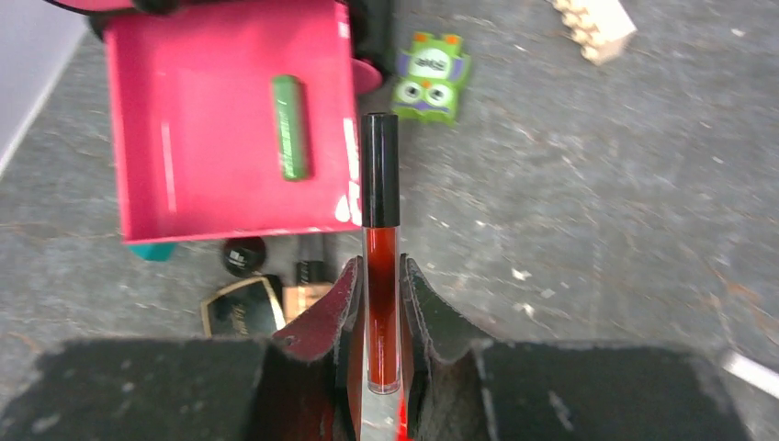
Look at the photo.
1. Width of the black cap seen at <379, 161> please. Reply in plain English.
1.3 cm
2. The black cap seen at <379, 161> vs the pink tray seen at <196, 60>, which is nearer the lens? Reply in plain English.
The black cap is the nearer one.
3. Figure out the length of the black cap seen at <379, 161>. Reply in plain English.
Looks like 3.8 cm.
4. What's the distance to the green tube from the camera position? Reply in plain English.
Its depth is about 25.8 cm.
